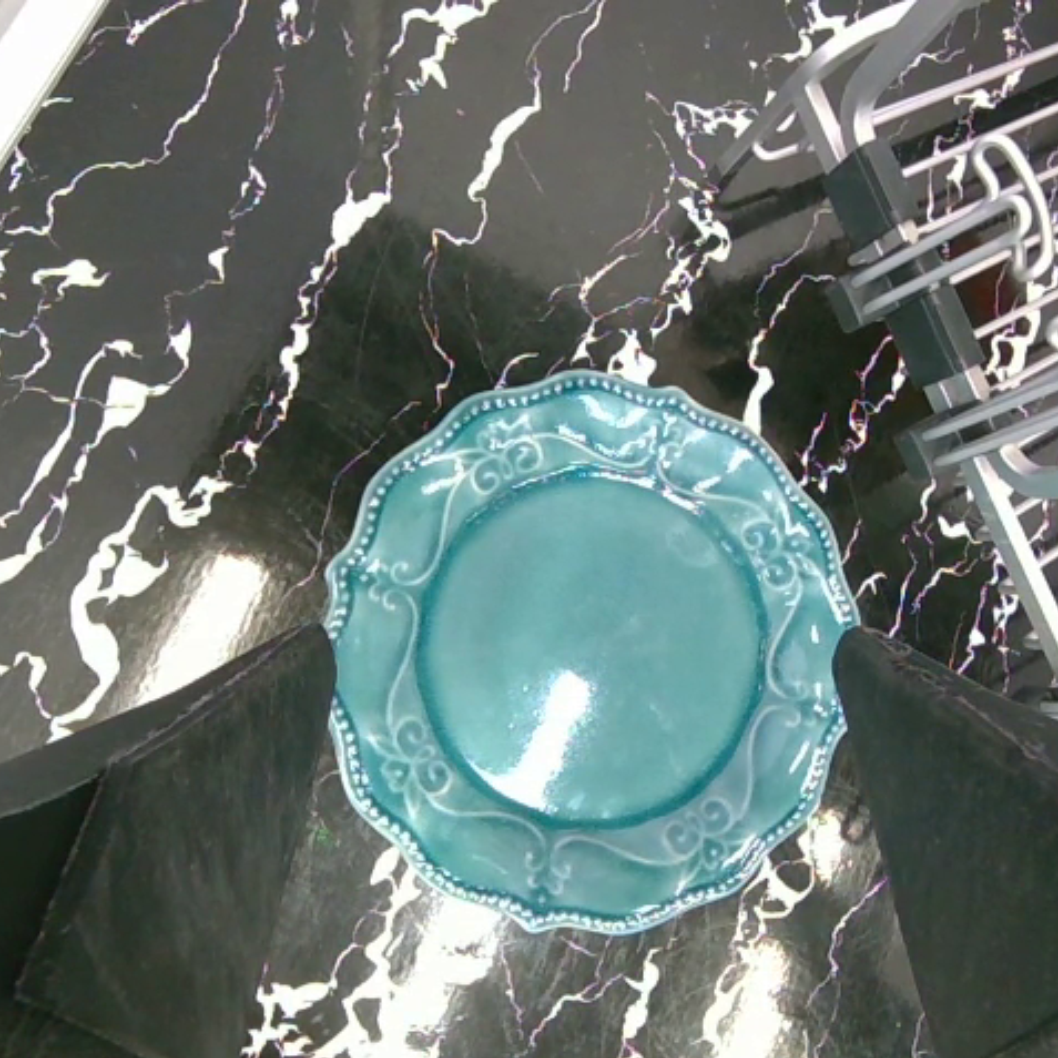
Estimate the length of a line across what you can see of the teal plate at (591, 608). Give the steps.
Physical span ≈ 20.3 cm
Edge pixels: (575, 926), (603, 376)
Span in pixels = √((603 - 575)² + (926 - 376)²) = 551 px
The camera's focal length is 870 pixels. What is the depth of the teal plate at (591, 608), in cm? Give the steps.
Depth = focal length · physical span / span in pixels = 870 · 20.3 / 551 = 32.1 cm
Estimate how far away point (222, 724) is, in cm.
10.3
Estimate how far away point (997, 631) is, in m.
0.390
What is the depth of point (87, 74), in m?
0.311
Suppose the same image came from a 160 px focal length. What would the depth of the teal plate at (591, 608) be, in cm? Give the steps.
Depth = focal length · physical span / span in pixels = 160 · 20.3 / 551 = 5.9 cm
